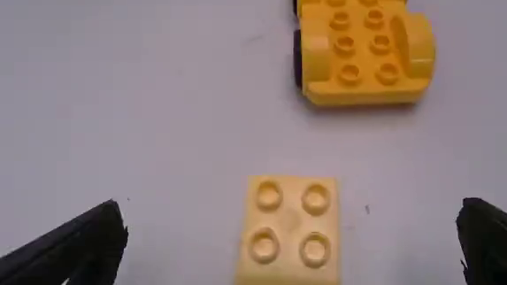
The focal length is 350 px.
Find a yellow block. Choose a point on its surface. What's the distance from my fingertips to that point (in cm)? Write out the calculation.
Where the fingertips would meet: at (292, 219), depth ≈ 9.5 cm
Yellow block: at (289, 242), depth ≈ 10.7 cm
Forward = object depth − fingertip depth = 10.7 − 9.5 = 1.2 cm
Right of the fingertips ≈ -0.1 cm
Down from the fingertips ≈ 1.2 cm
Straight-line distance = √(forward² + right² + down²) = √(1.2² + (-0.1)² + 1.2²) = 1.7 cm
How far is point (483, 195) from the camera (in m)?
0.137
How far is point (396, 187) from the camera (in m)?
0.139
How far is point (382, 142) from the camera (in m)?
0.150
